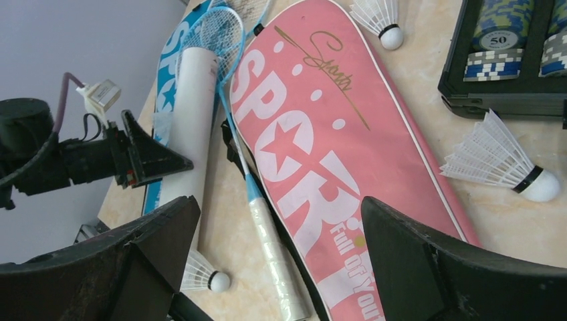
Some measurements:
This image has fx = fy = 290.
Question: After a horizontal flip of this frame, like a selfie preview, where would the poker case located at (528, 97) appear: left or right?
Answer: left

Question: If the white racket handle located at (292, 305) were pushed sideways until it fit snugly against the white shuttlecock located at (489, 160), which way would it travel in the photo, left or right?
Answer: right

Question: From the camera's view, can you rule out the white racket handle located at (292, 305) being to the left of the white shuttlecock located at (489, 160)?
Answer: no

